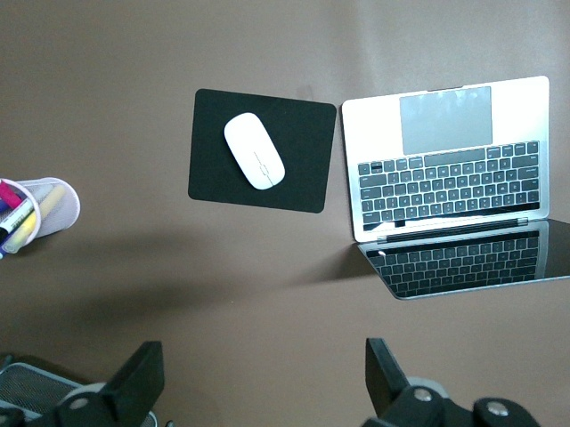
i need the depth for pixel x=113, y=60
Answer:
The depth is 48.9 centimetres.
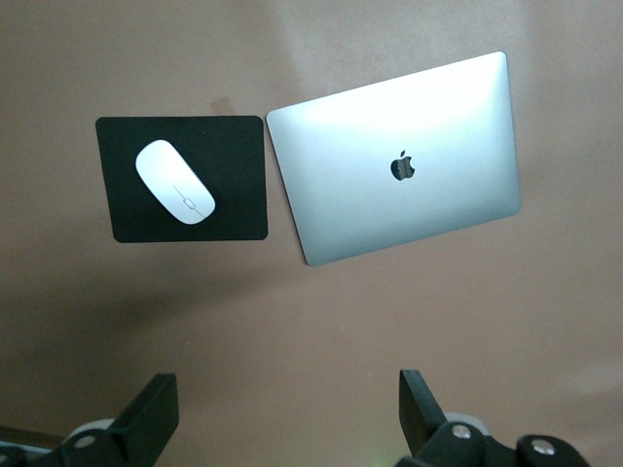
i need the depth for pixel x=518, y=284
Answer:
The depth is 55.3 centimetres.
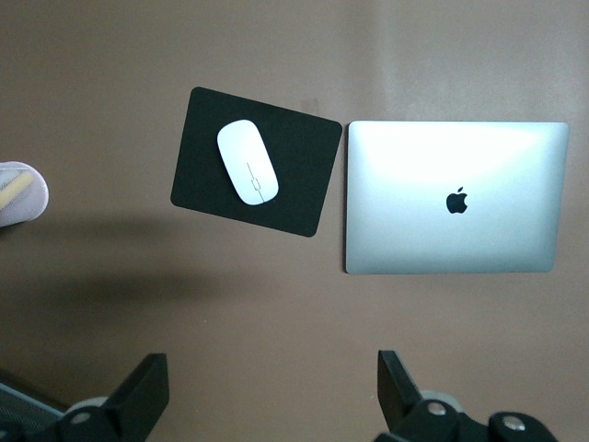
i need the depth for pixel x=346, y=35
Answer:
The depth is 46.0 centimetres.
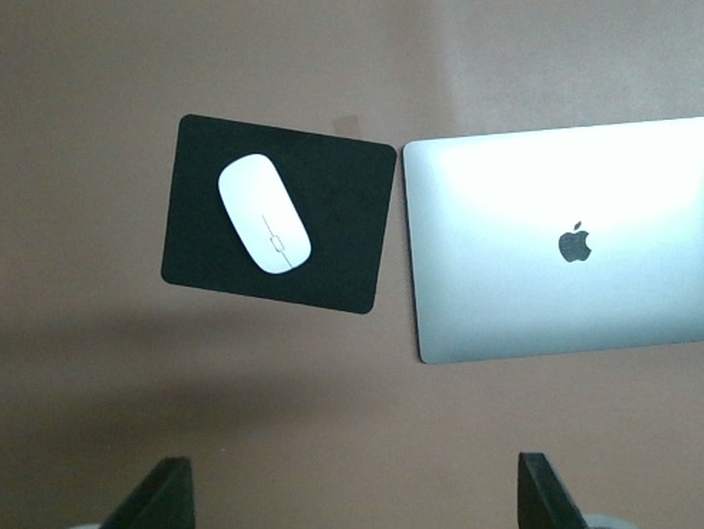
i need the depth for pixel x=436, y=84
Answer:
The depth is 50.5 centimetres.
